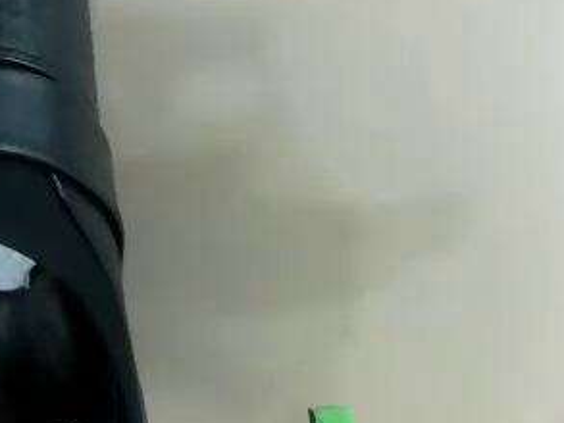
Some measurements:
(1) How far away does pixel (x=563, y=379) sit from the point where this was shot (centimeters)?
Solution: The camera is 30.5 centimeters from pixel (x=563, y=379).
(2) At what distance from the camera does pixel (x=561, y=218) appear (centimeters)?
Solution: About 28.8 centimeters from the camera.
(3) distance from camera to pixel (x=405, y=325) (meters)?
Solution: It's 0.272 meters away.
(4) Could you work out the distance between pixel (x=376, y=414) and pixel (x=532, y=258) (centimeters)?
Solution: Somewhere around 9.3 centimeters.
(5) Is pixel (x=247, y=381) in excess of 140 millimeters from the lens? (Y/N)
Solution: Y
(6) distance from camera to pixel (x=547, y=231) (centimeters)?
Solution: Pixel (x=547, y=231) sits about 28.7 centimeters away.
